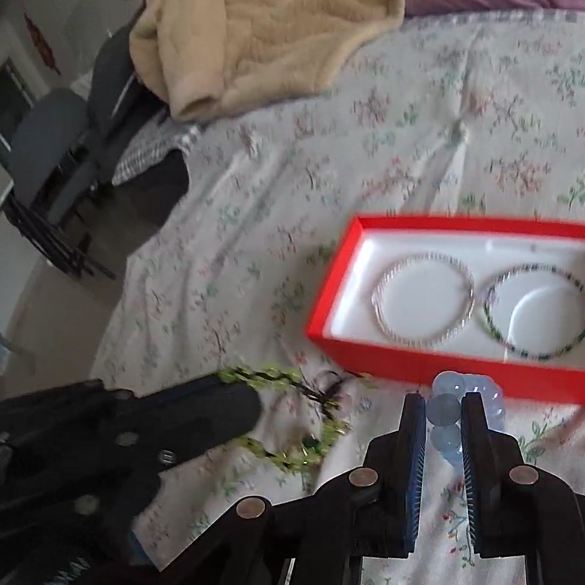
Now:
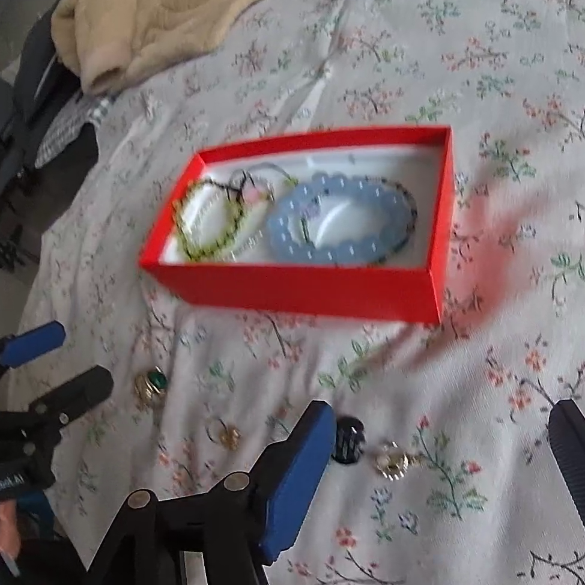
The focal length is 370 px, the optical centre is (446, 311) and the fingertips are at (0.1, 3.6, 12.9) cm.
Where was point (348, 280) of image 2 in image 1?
[546, 375]
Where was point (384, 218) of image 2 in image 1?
[568, 309]
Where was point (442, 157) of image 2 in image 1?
out of view
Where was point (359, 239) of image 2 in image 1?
[551, 333]
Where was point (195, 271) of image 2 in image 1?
[374, 350]
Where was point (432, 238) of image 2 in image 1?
out of view
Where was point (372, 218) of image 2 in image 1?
[560, 313]
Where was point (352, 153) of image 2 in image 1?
[533, 243]
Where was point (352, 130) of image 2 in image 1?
[533, 220]
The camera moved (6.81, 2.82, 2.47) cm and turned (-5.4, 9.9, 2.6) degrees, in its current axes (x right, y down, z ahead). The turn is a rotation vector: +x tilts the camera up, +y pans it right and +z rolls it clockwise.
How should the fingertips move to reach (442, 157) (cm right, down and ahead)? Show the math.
Match in image 1: out of view, so can't triangulate
Estimated depth ≈ 19.0 cm
Right of the camera ≈ -0.2 cm
Down from the camera ≈ -8.4 cm
From the fingertips = (right, down, depth) − fingertips = (-0.2, -8.4, 19.0) − (0.1, 3.6, 12.9) = (-0.3, -12.0, 6.1) cm
Between the fingers? no
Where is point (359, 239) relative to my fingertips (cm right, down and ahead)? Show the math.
Match in image 1: (551, 333)
Lens distortion: small
Without the rotation = (551, 333) rotated by (5.4, -9.9, -2.6) degrees = (485, 295)
Disparity in x = 485 − 359 = 126 px
Pixels from centre = 485 − 446 = 39 px
Depth = (focal length × move right − pixels from centre × move ahead) ÷ disparity = (370 × 6.81 − 39 × 2.47) ÷ 126 = (2519.7 − 96.33) ÷ 126 = 2423.37 ÷ 126 = 19.2 cm
Right of the camera ≈ -4.7 cm
Down from the camera ≈ -3.9 cm
From the fingertips = (right, down, depth) − fingertips = (-4.7, -3.9, 19.2) − (0.1, 3.6, 12.9) = (-4.8, -7.5, 6.3) cm
Between the fingers? no
